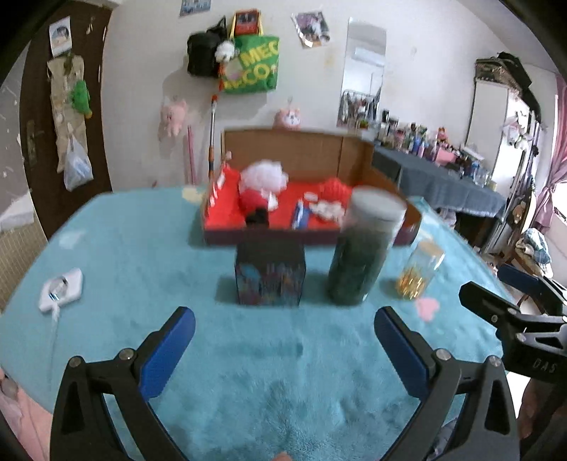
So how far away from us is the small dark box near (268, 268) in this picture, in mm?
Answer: 203 millimeters
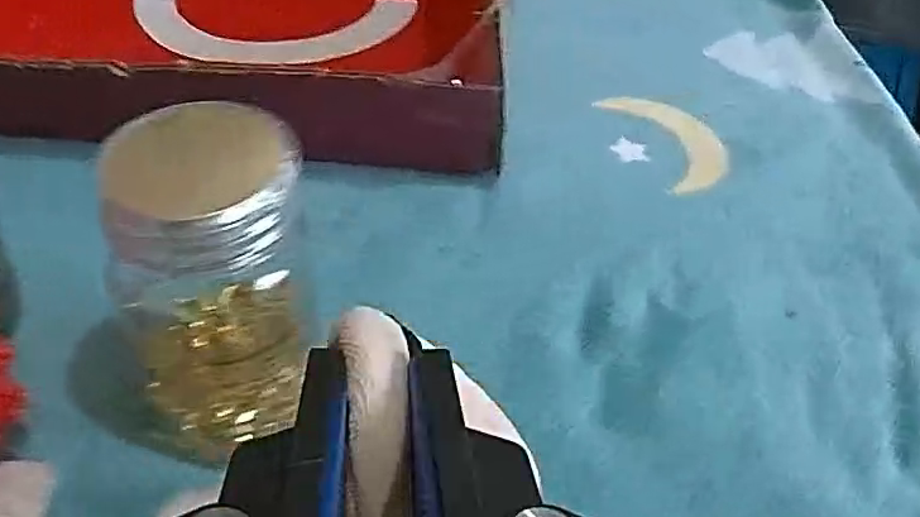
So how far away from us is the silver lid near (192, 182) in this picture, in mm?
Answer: 141 millimeters
